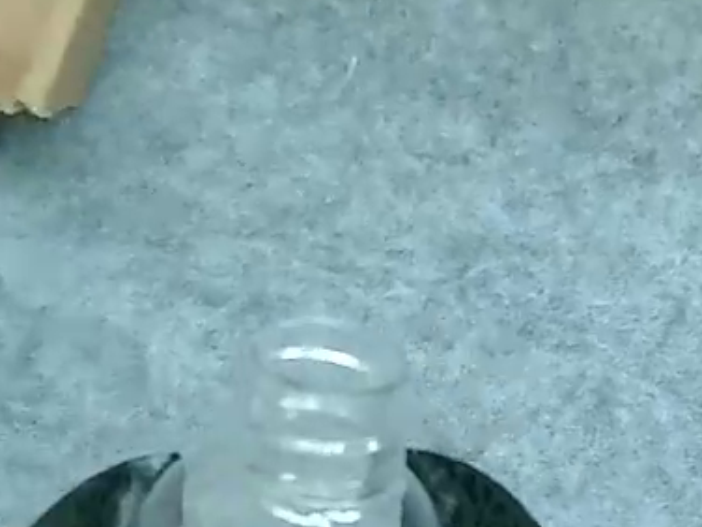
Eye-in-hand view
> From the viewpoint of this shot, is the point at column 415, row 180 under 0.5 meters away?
yes
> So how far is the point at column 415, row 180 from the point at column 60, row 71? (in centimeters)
9.1 centimeters
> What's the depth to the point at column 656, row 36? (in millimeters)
214 millimeters
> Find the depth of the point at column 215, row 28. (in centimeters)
20.8 centimeters
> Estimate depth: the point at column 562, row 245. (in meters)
0.225 meters
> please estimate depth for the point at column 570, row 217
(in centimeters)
22.4 centimeters
